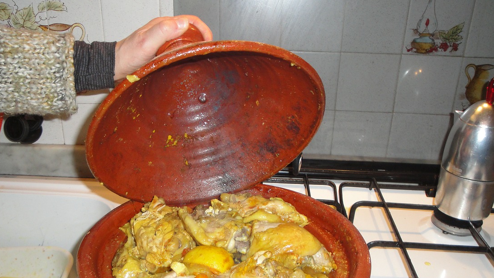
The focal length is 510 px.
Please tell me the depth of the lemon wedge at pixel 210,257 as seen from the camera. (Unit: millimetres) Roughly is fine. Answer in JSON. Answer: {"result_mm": 514}
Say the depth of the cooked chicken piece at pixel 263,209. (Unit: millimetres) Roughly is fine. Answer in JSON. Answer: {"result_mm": 571}
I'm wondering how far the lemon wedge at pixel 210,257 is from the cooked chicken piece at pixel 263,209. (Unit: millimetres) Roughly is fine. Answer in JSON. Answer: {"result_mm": 97}
